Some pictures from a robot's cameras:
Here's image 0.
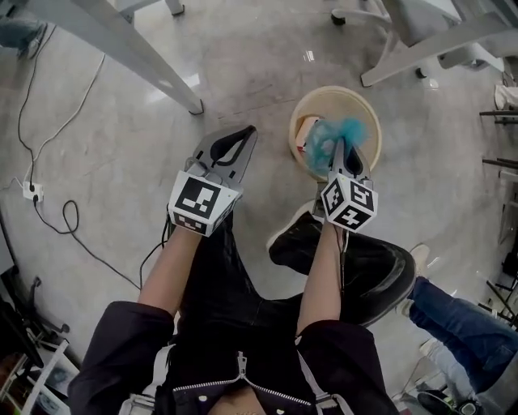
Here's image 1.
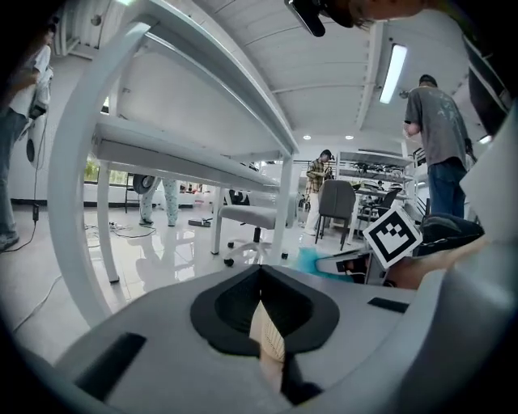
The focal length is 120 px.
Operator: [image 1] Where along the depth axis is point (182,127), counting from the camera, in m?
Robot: Approx. 0.46 metres
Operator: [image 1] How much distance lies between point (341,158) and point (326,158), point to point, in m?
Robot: Approx. 1.42 metres
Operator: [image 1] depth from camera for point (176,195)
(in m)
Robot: Approx. 1.45 metres
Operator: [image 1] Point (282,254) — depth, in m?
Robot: Approx. 1.02 metres
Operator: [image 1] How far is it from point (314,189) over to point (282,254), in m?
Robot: Approx. 1.44 metres
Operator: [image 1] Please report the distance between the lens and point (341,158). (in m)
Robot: Approx. 2.76 metres
